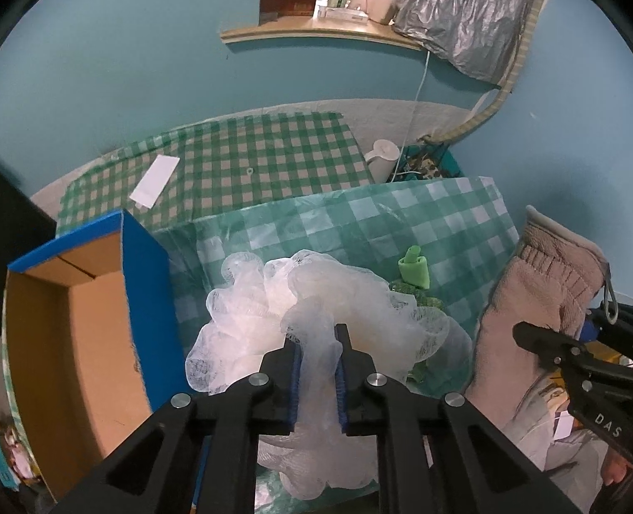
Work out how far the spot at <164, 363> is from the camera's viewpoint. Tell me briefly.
About 18.3 centimetres from the camera.

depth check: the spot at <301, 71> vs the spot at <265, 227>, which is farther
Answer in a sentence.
It's the spot at <301, 71>.

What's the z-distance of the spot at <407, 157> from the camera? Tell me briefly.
Roughly 117.7 centimetres.

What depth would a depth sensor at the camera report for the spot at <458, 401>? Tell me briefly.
Depth: 6.2 centimetres.

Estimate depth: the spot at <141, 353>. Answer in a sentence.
It's roughly 14.7 centimetres from the lens.

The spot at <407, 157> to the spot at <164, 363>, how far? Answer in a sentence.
My estimate is 130.8 centimetres.

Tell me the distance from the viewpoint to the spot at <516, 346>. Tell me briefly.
About 11.9 centimetres from the camera.

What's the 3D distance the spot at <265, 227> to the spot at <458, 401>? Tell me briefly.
Straight line: 28.4 centimetres.

